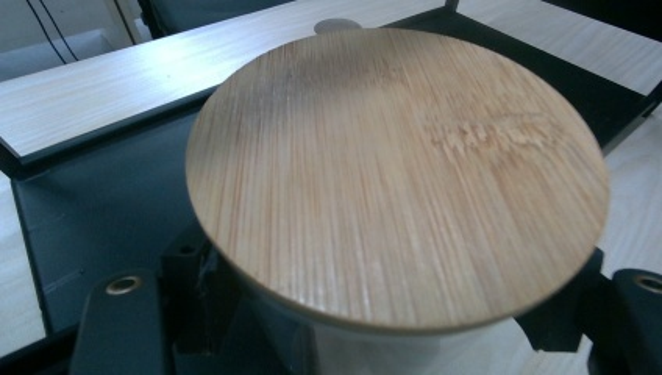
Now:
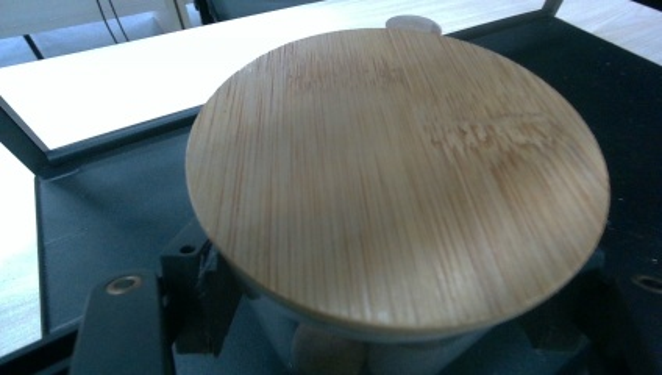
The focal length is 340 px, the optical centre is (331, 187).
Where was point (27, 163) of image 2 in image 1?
[3, 169]
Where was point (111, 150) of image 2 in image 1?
[77, 153]
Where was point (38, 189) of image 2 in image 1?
[15, 189]
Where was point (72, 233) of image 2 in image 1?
[51, 219]
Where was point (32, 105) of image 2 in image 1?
out of view
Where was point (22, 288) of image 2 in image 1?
[12, 268]
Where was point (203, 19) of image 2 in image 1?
[153, 33]
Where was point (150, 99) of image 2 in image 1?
[107, 109]
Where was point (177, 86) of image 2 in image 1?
[130, 96]
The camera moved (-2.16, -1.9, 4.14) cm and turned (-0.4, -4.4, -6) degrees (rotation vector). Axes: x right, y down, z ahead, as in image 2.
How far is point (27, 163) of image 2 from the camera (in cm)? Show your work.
In image 1: (3, 169)
Lens distortion: small
Without the rotation = (3, 169) rotated by (0.4, 4.4, 6) degrees = (53, 137)
Disparity in x = 53 - 27 = 26 px
Pixels from centre = 53 - 331 = -278 px
Depth = (focal length · move right - pixels from centre · move ahead) / disparity = (340 · (-2.16) - (-278) · 4.14) / 26 = (-734.4 - (-1150.92)) / 26 = 416.52 / 26 = 16.0 cm
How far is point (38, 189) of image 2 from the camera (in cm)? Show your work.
In image 1: (15, 189)
Lens distortion: small
Without the rotation = (15, 189) rotated by (0.4, 4.4, 6) degrees = (62, 157)
Disparity in y = 157 - 189 = -32 px
Pixels from centre = 157 - 187 = -30 px
Depth = (focal length · move down - pixels from centre · move ahead) / disparity = (340 · (-1.9) - (-30) · 4.14) / (-32) = (-646 - (-124.2)) / (-32) = -521.8 / (-32) = 16.3 cm
